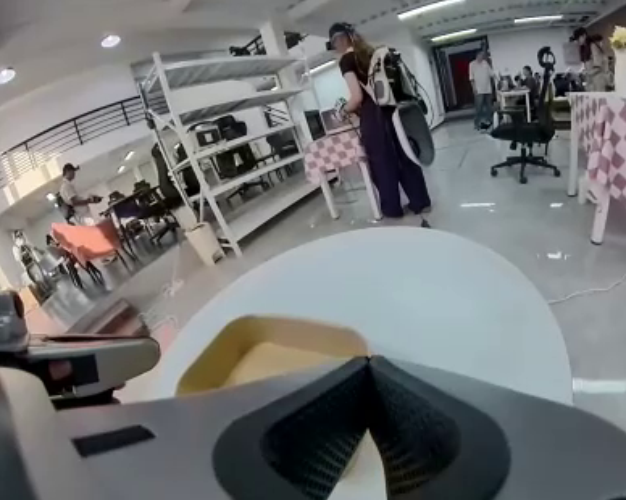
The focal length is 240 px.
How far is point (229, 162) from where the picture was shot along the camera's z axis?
311.2 centimetres

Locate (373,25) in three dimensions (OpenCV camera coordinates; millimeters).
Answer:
(947, -4600, 3805)

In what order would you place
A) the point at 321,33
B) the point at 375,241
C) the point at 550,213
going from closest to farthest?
the point at 375,241
the point at 550,213
the point at 321,33

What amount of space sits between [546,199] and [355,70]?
5.573ft

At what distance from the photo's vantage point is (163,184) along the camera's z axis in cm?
290.4

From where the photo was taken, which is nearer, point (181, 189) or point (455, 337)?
point (455, 337)

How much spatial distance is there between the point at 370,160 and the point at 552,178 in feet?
5.664

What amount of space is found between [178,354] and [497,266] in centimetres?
44.1

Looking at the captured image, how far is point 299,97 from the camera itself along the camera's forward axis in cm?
331.5

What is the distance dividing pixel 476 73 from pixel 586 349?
16.497ft

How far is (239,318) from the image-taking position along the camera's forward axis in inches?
9.77

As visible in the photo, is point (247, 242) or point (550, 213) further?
point (247, 242)

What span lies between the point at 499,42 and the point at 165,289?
723.6 centimetres

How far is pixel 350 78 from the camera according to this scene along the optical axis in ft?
4.694

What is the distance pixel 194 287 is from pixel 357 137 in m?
1.852

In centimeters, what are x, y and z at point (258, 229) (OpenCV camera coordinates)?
(-62.8, -23.0, 287.7)

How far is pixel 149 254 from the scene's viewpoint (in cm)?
266.4

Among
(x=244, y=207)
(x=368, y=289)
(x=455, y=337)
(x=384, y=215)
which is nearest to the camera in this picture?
(x=455, y=337)

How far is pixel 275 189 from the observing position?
3.580 m

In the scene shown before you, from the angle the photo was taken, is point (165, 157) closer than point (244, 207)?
Yes

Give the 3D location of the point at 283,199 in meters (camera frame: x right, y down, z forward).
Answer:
(-0.364, -0.600, 2.927)

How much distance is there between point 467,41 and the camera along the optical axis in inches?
145.54

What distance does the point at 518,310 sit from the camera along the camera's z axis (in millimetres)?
169
